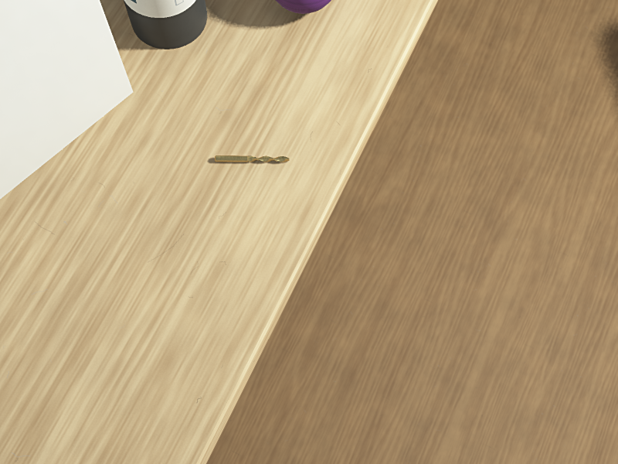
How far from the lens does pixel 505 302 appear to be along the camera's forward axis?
1414 millimetres

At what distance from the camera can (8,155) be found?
20.88 inches

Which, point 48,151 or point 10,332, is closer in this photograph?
point 10,332

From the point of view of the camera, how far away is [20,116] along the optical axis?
510 mm

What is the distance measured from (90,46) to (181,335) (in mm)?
200

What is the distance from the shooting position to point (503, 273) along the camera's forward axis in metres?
1.434

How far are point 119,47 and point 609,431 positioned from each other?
43.18 inches

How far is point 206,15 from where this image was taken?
0.612 metres

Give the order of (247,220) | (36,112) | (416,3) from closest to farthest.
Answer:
(36,112), (247,220), (416,3)

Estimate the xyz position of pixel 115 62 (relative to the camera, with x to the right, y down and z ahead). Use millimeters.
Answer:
(-136, -119, 547)

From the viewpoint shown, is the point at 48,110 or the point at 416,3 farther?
the point at 416,3

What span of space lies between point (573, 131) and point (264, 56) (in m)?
1.092

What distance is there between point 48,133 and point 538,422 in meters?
1.056

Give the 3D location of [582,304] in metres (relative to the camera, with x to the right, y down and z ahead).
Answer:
(0.495, 0.131, 1.415)

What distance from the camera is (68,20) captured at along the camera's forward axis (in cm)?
48.0

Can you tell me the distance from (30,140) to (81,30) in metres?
0.090

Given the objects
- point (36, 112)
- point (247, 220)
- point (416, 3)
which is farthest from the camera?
point (416, 3)

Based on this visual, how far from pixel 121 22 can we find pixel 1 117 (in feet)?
0.510

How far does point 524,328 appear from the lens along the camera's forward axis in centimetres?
139.8

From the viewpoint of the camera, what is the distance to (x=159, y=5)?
55.4 centimetres

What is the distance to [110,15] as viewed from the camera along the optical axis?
0.616 m

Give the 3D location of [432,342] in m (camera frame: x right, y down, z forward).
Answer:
(0.219, 0.195, 1.386)
